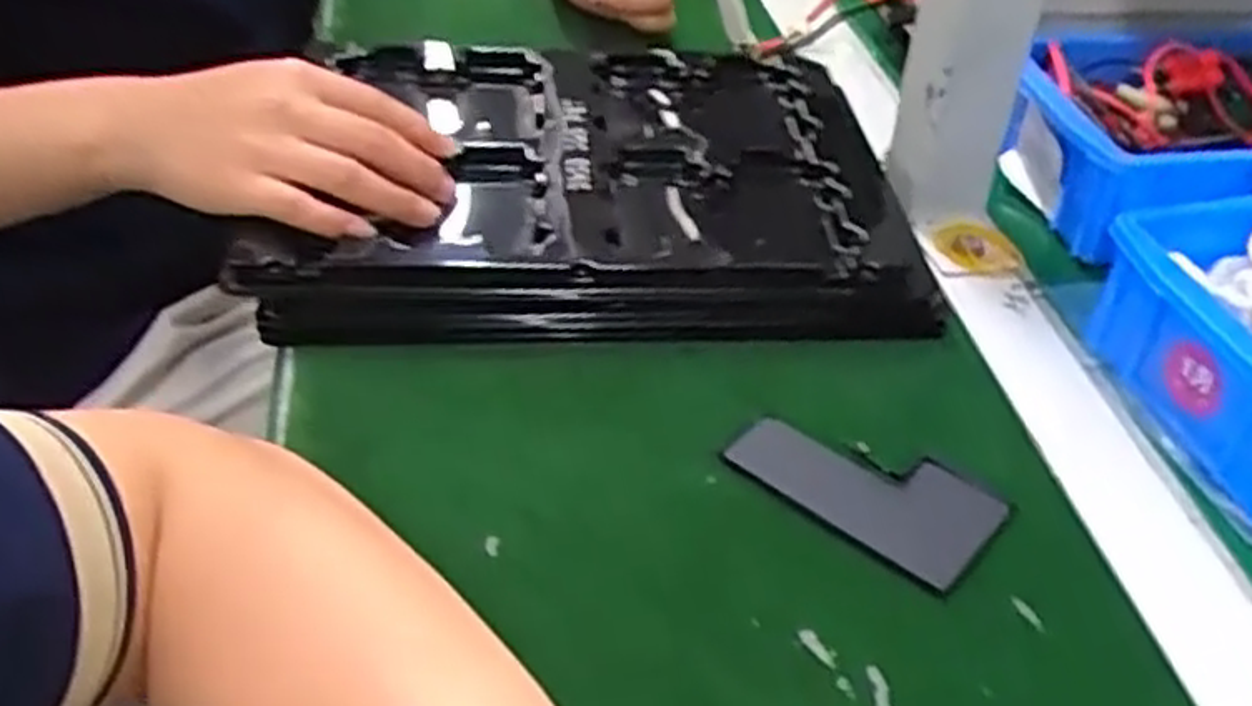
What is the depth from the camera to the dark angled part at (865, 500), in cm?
41.5
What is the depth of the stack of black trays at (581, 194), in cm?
53.6
